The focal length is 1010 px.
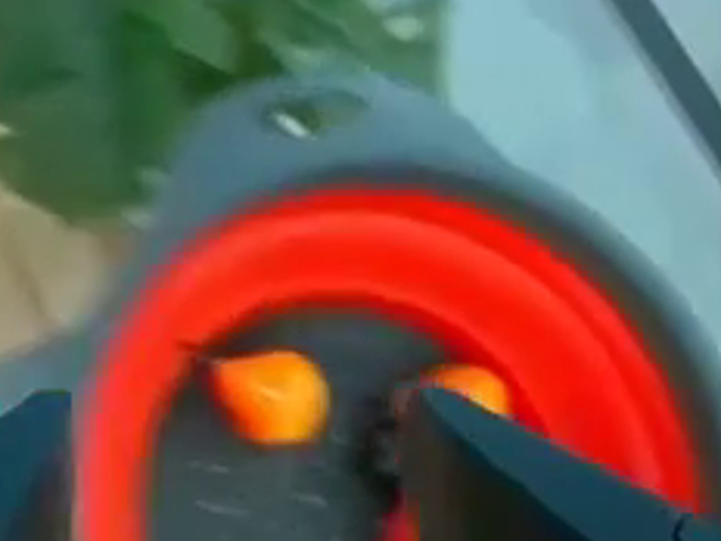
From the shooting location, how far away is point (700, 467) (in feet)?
1.05

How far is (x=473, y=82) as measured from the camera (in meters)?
1.74

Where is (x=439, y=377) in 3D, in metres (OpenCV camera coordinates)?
(0.025, 0.036, 0.352)

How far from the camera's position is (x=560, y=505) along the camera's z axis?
0.266 ft

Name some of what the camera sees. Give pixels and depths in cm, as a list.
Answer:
- red bowl (632,408): 33.2 cm

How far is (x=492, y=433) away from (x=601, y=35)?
6.108 feet

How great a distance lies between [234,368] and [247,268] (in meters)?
0.03

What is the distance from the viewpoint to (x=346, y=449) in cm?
34.7

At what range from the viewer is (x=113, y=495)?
26.9 cm

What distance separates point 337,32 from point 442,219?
76mm

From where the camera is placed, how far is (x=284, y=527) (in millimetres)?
332

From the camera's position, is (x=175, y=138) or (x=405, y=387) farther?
(x=405, y=387)

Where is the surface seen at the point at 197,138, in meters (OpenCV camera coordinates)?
(-0.047, -0.037, 0.285)

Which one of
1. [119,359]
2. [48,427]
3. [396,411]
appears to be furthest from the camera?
[396,411]

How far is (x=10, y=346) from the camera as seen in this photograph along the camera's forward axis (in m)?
0.46

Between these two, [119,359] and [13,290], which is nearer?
[119,359]

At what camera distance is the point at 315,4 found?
1.142 ft

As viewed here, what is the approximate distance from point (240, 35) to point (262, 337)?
0.10 m
